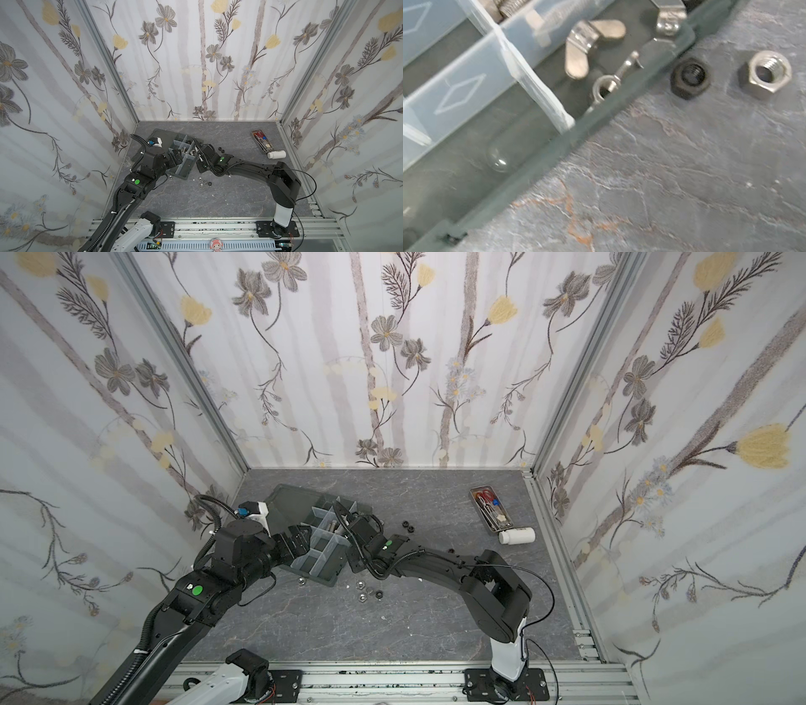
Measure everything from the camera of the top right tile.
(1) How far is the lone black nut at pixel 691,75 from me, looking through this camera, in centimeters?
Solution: About 22.2 centimeters from the camera.
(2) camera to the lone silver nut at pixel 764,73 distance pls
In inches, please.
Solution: Roughly 8.8 inches.
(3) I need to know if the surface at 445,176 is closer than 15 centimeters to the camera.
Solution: No.
